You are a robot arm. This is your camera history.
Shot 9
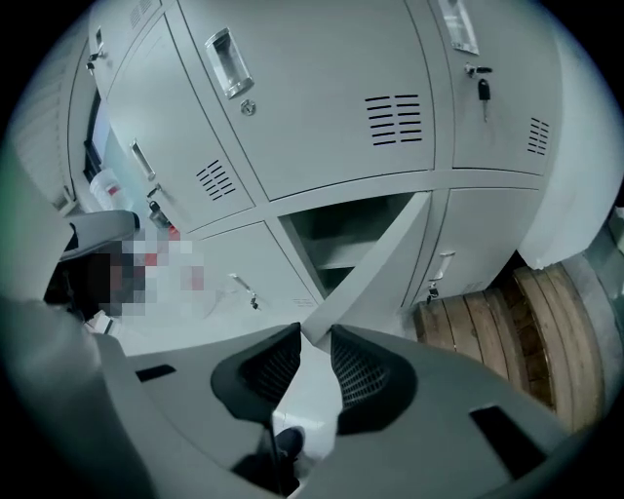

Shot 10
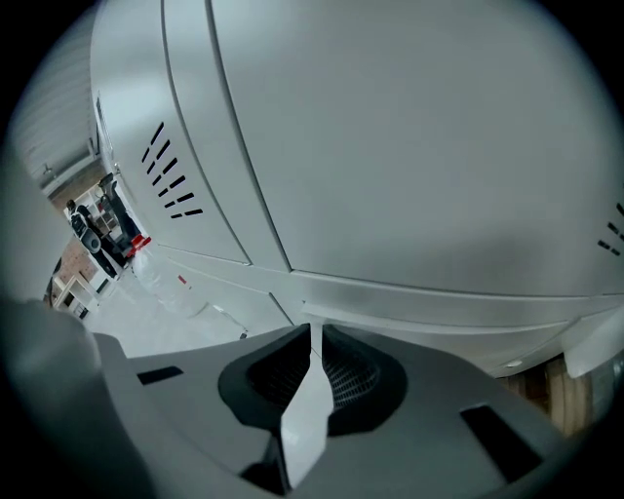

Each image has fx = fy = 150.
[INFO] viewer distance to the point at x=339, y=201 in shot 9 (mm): 236
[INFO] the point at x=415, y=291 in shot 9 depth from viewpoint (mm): 403
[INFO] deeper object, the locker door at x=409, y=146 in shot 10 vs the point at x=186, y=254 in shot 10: point at x=186, y=254 in shot 10
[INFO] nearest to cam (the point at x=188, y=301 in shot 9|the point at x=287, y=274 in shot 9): point at x=287, y=274 in shot 9
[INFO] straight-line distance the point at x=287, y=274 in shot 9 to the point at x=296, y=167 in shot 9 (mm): 288
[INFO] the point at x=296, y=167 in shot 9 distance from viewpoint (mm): 207
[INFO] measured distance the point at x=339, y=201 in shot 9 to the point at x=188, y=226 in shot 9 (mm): 393
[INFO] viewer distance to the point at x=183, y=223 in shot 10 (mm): 121
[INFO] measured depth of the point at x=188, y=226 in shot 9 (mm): 327
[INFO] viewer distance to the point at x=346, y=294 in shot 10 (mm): 103
